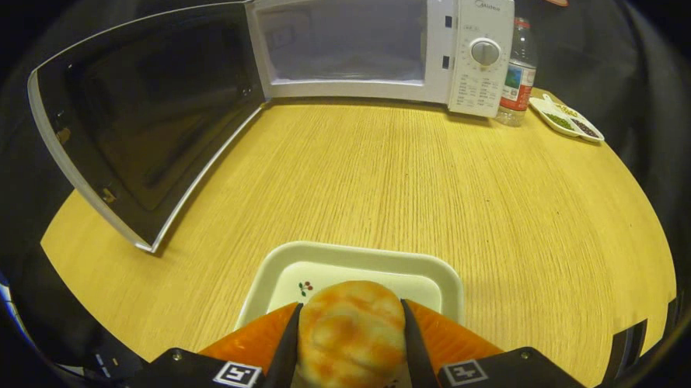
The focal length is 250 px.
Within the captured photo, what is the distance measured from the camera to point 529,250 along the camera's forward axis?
187 mm

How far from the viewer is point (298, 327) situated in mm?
108

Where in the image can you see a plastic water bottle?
(519,73)

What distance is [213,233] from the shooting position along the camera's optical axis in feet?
0.755

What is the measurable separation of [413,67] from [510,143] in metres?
0.190

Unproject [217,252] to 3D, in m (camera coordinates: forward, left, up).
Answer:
(0.214, 0.122, -0.062)

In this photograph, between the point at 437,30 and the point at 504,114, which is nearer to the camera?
the point at 437,30

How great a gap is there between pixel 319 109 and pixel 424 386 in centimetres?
40.6

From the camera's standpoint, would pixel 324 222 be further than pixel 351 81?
No

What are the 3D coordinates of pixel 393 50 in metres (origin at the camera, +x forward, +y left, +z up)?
(0.315, -0.069, 0.244)

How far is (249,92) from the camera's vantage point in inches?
13.60

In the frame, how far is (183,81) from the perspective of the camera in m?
0.214

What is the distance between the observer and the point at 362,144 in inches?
12.26

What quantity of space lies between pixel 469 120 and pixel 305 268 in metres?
0.332

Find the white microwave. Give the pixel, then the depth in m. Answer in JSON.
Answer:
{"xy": [482, 50], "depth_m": 0.242}

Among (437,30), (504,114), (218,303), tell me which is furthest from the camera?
(504,114)

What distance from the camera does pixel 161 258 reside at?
21.0cm

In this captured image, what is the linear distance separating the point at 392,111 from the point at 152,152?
12.80 inches

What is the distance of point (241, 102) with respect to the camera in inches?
12.94

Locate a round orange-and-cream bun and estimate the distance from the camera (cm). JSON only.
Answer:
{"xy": [350, 336], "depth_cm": 9.6}

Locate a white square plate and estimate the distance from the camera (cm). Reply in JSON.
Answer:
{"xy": [322, 267], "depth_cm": 19.5}
